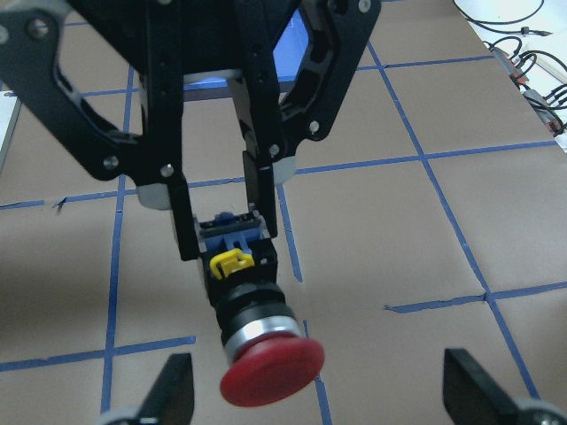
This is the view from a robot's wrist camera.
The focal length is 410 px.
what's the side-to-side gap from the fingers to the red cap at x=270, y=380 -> Left by 1.8 centimetres
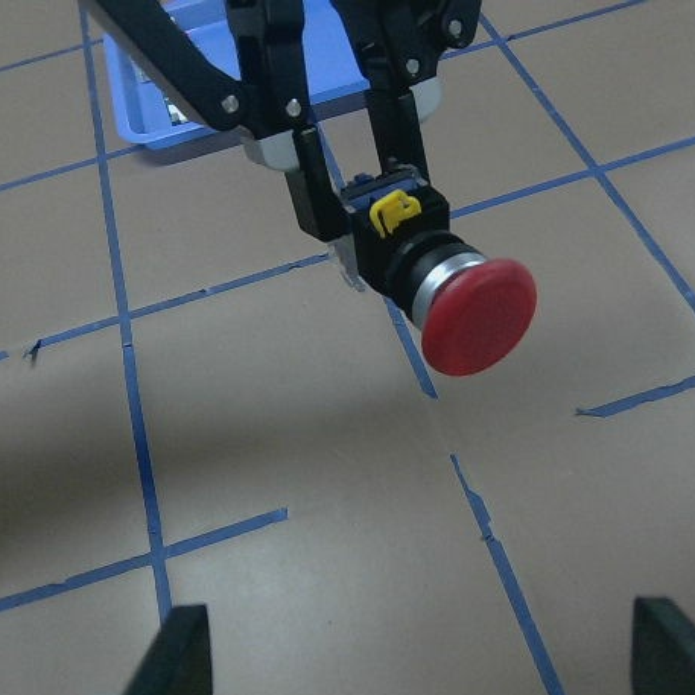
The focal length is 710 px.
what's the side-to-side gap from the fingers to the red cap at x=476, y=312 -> Right by 2.4 centimetres
